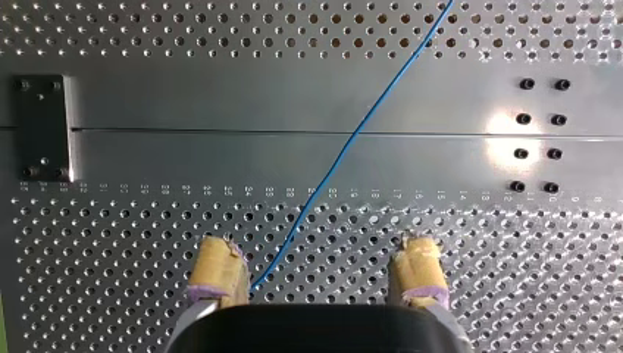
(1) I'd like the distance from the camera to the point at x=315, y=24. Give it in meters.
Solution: About 0.390 m
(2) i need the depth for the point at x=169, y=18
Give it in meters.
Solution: About 0.396 m
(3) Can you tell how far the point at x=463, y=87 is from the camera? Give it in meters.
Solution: About 0.392 m
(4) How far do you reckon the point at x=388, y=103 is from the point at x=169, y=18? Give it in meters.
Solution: About 0.210 m
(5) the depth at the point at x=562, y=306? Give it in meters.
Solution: About 0.424 m
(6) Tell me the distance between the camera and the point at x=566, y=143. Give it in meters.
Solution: About 0.395 m
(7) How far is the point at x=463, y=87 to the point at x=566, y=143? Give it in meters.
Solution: About 0.105 m
